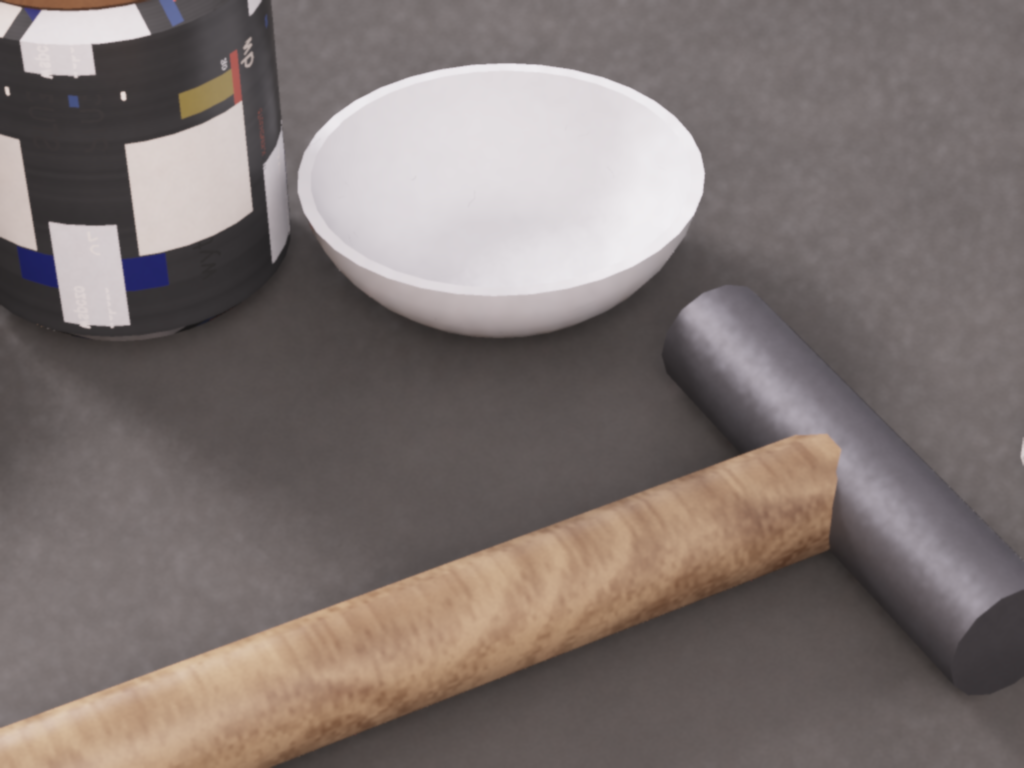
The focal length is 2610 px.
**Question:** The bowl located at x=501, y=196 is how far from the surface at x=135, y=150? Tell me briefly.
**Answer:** Close to 0.108 m.

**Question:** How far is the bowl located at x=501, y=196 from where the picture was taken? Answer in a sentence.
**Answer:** It's 0.639 m away.

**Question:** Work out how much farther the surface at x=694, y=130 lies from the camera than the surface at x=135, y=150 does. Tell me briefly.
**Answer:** Just about 0.103 m.

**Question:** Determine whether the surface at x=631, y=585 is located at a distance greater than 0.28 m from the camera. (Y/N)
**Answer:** Y

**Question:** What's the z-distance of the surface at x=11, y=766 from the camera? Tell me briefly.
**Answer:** Somewhere near 0.469 m.

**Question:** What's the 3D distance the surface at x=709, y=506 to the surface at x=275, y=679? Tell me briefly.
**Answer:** Just about 0.095 m.

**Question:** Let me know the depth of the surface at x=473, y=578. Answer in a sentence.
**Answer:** I'd say 0.505 m.

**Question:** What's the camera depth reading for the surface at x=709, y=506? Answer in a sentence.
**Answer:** I'd estimate 0.521 m.

